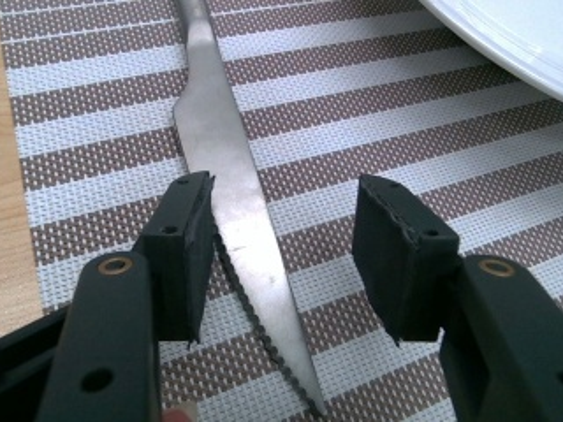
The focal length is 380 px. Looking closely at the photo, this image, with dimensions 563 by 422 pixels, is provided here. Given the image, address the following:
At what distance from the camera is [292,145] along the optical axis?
12.8 cm

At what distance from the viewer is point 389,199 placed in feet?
0.286

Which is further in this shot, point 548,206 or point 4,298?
point 548,206

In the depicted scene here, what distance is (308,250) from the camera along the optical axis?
11.4 cm

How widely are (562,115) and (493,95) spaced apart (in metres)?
0.030

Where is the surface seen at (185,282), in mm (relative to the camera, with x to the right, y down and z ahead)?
(-19, 14, 74)

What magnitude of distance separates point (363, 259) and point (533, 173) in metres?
0.089

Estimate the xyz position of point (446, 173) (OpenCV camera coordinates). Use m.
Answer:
(0.057, -0.013, 0.136)

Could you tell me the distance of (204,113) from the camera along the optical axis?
124 millimetres

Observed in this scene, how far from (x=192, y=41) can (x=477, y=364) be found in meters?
0.129

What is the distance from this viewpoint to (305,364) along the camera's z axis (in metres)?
0.100

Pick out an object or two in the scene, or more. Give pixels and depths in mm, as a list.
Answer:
- striped placemat (379,123): 139 mm
- steel knife (233,194): 115 mm

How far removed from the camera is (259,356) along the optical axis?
0.327 feet

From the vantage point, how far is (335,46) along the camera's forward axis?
0.150m

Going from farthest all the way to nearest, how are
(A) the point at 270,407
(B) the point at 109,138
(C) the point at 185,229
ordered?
(B) the point at 109,138 → (A) the point at 270,407 → (C) the point at 185,229

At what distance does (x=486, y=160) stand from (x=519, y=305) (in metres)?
0.094

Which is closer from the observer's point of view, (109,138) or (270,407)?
(270,407)

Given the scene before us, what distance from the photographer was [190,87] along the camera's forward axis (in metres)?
0.128
